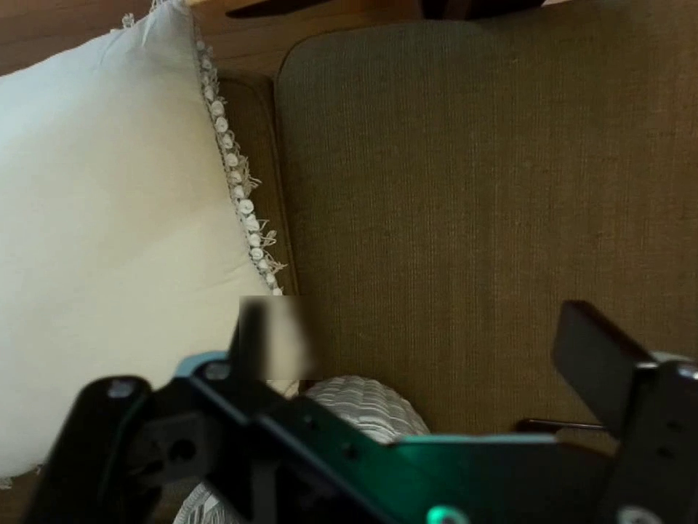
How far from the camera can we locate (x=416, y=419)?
23.92 inches

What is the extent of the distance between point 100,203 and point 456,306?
0.410 meters

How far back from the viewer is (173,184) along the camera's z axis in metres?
0.522

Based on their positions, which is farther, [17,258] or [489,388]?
[489,388]

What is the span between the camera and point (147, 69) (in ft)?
1.703

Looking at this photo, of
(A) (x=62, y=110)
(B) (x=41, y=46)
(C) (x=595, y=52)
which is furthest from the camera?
(B) (x=41, y=46)

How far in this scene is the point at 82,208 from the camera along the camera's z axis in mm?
506

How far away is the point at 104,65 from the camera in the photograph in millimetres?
514

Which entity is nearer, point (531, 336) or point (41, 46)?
point (531, 336)

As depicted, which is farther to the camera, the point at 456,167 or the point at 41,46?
the point at 41,46

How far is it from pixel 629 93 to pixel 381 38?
279mm

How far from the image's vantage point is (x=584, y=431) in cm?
65.1

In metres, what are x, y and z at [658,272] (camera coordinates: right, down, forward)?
(0.350, 0.012, 0.635)

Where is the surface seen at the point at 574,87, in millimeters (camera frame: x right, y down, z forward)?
(247, -192, 609)

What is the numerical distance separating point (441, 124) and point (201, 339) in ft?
1.177

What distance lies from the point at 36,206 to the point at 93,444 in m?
0.503

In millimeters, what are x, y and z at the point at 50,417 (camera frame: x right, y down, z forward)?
(-321, 167, 552)

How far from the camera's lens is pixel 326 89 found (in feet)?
2.071

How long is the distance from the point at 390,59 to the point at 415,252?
225mm

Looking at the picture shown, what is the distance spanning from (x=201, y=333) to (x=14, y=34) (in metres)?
0.933

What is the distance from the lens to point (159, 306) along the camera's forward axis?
52.4 cm

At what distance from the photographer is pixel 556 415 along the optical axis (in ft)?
2.146

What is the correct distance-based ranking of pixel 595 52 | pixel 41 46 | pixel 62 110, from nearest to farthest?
pixel 62 110 < pixel 595 52 < pixel 41 46
